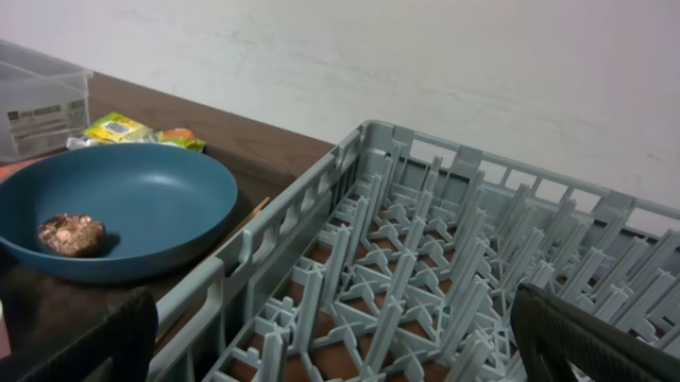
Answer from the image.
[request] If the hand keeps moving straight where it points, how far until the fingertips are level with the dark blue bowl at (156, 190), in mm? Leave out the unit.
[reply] 293
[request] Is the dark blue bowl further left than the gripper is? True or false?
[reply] true
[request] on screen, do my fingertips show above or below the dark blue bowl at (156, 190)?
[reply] below
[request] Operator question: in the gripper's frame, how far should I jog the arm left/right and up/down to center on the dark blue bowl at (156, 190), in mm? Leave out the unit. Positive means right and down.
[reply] [-213, 97]
